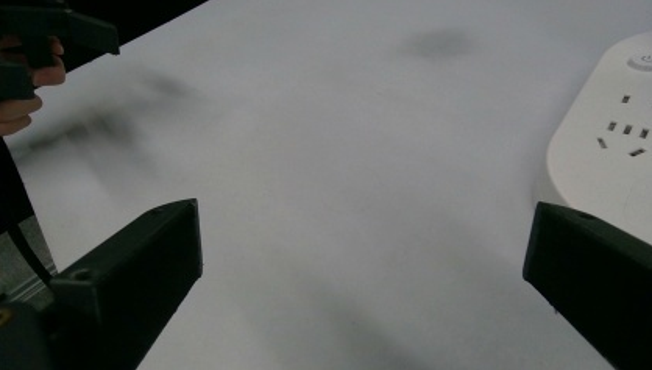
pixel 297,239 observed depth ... 20.4 cm
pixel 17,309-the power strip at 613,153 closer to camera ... Pixel 17,309
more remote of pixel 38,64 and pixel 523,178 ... Pixel 38,64
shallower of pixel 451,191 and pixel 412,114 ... Pixel 451,191
